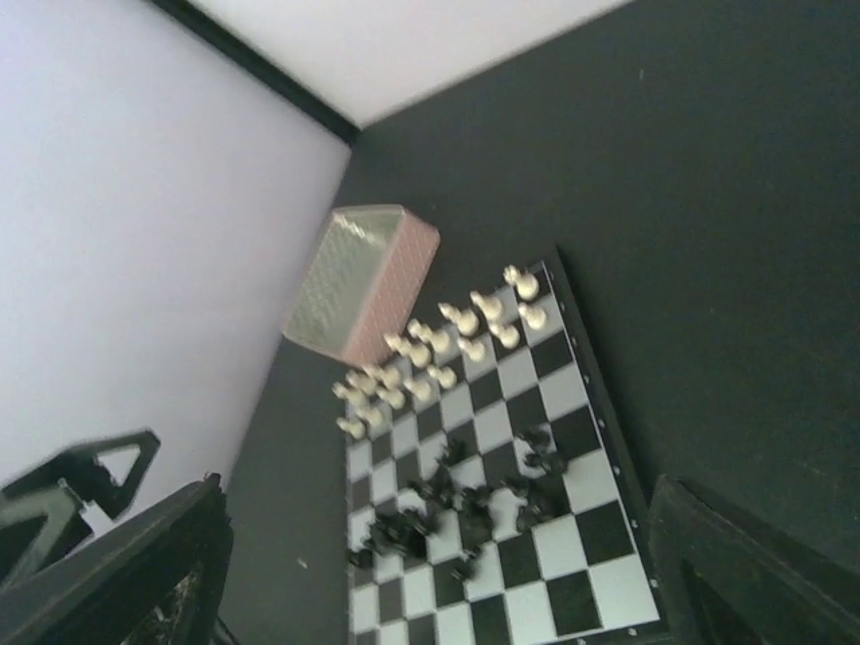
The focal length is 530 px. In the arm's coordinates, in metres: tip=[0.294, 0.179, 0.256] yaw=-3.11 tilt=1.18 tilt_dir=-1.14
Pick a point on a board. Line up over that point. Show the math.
Board: at (569, 581)
Spot straight below the gripper: (802, 600)
Error right in the image ≈ -0.115 m
Error up in the image ≈ 0.016 m
Image right, in the arm's axes = (cos(yaw), sin(yaw)) = (cos(-3.11), sin(-3.11)) = (-1.000, -0.032)
Image up, in the arm's axes = (-sin(yaw), cos(yaw)) = (0.032, -1.000)
Move = error right × image right + error up × image up = -0.115 × (-1.000, -0.032) + 0.016 × (0.032, -1.000) = (0.116, -0.012) m
Target = tip + move = (0.294, 0.179) + (0.116, -0.012) = (0.410, 0.167) m
Distance to move = √(0.116² + (-0.012)²) = 0.117 m
Already lined up (within 0.02 m)? 0.117 ≥ 0.02, so no
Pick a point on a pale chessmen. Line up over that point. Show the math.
Pale chessmen: at (527, 285)
Spot straight below the gripper: (802, 600)
Error right in the image ≈ -0.111 m
Error up in the image ≈ 0.228 m
Image right, in the arm's axes = (cos(yaw), sin(yaw)) = (cos(-3.11), sin(-3.11)) = (-1.000, -0.032)
Image up, in the arm's axes = (-sin(yaw), cos(yaw)) = (0.032, -1.000)
Move = error right × image right + error up × image up = -0.111 × (-1.000, -0.032) + 0.228 × (0.032, -1.000) = (0.118, -0.224) m
Target = tip + move = (0.294, 0.179) + (0.118, -0.224) = (0.412, -0.045) m
Distance to move = √(0.118² + (-0.224)²) = 0.253 m
Already lined up (within 0.02 m)? 0.253 ≥ 0.02, so no
